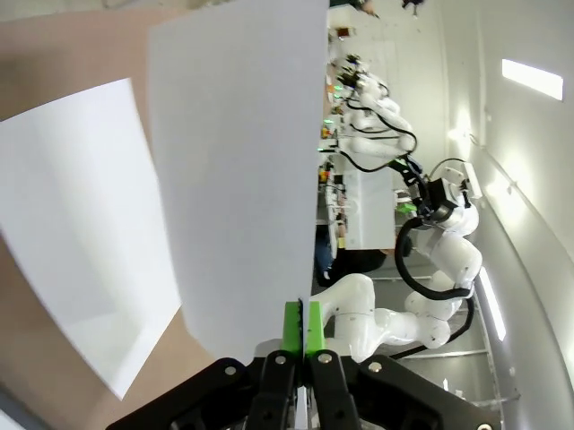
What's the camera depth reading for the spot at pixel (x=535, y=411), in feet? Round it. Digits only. 8
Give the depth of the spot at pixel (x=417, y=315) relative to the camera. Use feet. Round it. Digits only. 3
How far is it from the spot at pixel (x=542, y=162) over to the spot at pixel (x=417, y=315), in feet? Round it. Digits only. 9
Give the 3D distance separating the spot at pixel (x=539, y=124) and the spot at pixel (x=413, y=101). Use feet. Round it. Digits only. 8
